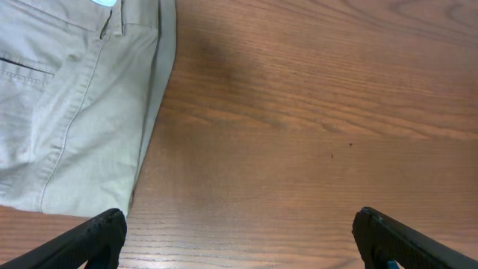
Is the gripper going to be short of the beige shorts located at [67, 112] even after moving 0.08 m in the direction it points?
yes
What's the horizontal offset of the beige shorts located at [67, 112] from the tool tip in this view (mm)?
left by 180
